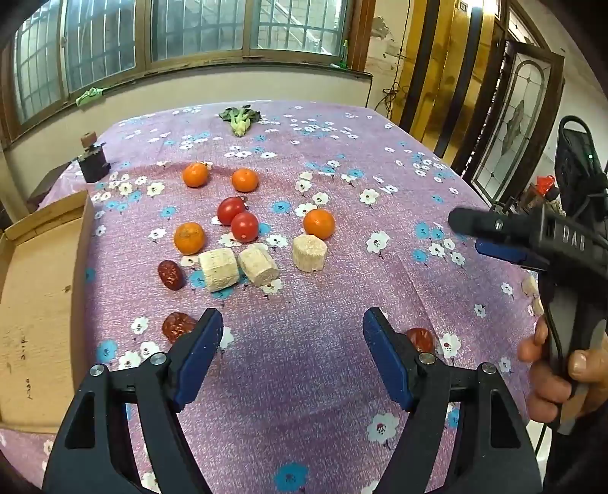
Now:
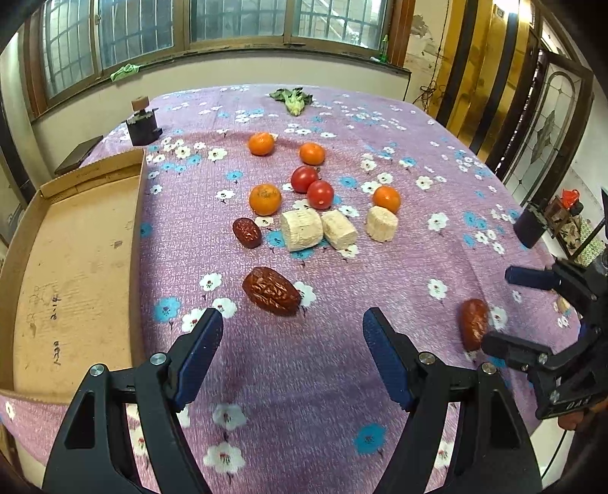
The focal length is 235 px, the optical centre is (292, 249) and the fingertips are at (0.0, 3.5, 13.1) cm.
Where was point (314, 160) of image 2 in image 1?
[245, 187]
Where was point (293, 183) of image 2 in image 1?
[219, 216]
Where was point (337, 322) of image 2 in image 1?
[254, 364]
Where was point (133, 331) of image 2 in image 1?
[77, 373]
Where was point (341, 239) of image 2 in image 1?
[257, 277]
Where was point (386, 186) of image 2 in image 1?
[320, 207]
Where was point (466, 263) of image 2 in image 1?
[409, 287]
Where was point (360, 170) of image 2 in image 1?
[295, 192]
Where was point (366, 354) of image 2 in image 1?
[284, 395]
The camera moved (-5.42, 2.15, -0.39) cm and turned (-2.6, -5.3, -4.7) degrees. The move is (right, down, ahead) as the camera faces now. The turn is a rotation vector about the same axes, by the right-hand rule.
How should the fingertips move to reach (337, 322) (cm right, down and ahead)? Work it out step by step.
In image 1: (254, 364)
Lens distortion: too large to triangulate
Estimated depth ≈ 16.9 cm
Right of the camera ≈ 3.4 cm
Down from the camera ≈ 5.5 cm
Offset = (right, down, depth) - fingertips = (3.4, 5.5, 16.9) - (0.0, 3.5, 13.1) = (3.4, 2.0, 3.8) cm
Would closing now pinch that exact spot? no
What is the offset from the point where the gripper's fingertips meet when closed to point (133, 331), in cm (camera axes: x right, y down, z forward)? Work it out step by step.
In image 1: (77, 373)
Lens distortion: too large to triangulate
Estimated depth ≈ 12.4 cm
Right of the camera ≈ -10.6 cm
Down from the camera ≈ 5.5 cm
Offset = (right, down, depth) - fingertips = (-10.6, 5.5, 12.4) - (0.0, 3.5, 13.1) = (-10.6, 2.0, -0.7) cm
Would closing now pinch that exact spot? no
